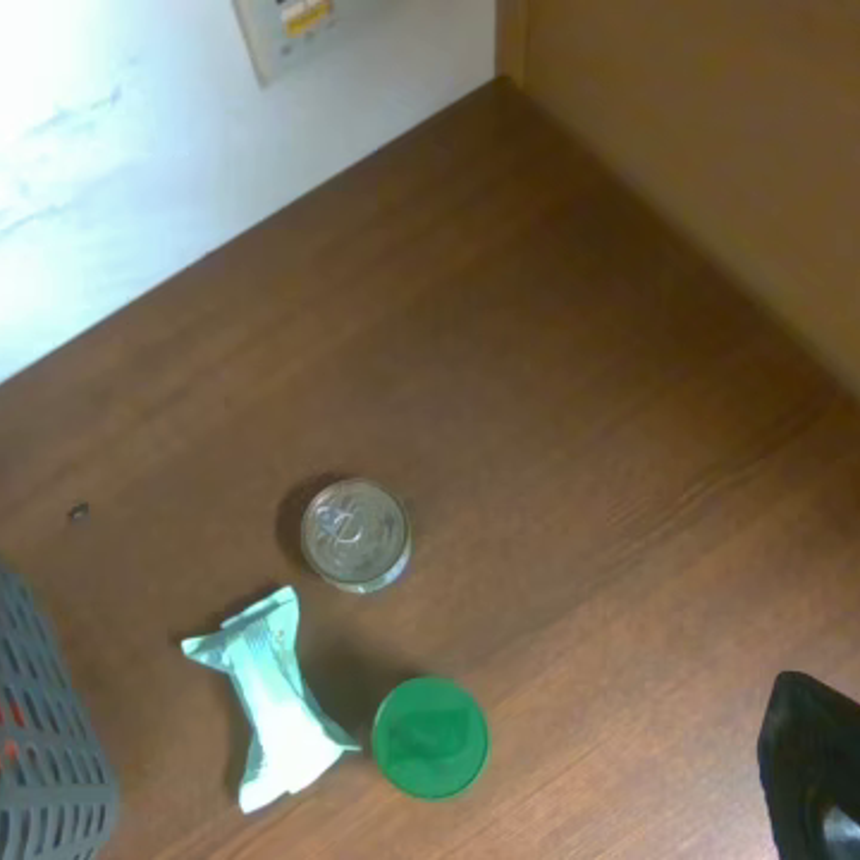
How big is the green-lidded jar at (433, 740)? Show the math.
Real size ≈ 6.5 cm
Edge pixels: (388, 695), (474, 781)
Apparent size = sqrt((474 - 388)^2 + (781 - 695)^2) = 122 px
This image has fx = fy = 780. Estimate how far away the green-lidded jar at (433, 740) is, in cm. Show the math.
Distance = focal length * real size / apparent size = 780 * 6.5 / 122 = 41.6 cm
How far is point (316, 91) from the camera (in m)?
0.613
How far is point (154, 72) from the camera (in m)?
0.517
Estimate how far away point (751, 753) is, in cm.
48.5
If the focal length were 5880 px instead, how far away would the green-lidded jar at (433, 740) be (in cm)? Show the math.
Distance = focal length * real size / apparent size = 5880 * 6.5 / 122 = 313.3 cm
